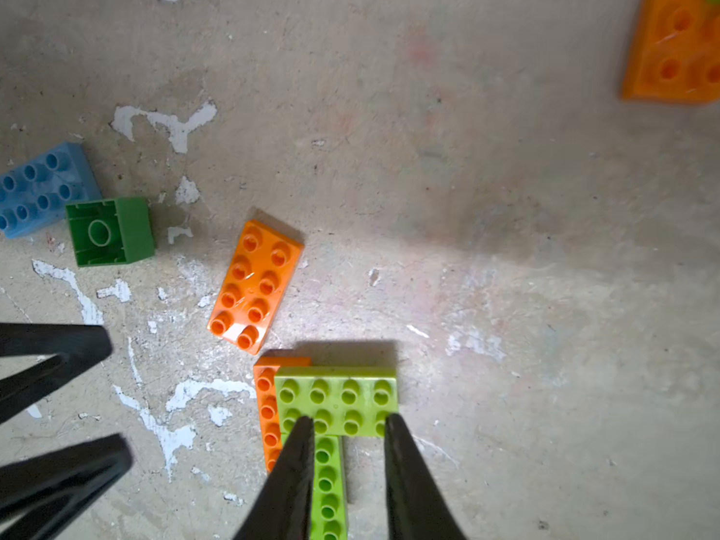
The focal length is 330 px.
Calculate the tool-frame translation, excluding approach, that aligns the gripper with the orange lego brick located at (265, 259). Left 4.3 cm, up 0.7 cm.
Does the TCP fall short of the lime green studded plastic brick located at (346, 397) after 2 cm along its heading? Yes.
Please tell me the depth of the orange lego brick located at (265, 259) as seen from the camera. 17.0 cm.
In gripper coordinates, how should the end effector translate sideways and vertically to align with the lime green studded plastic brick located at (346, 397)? Left 0.1 cm, down 4.9 cm.
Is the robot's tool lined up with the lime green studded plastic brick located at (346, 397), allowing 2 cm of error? No.
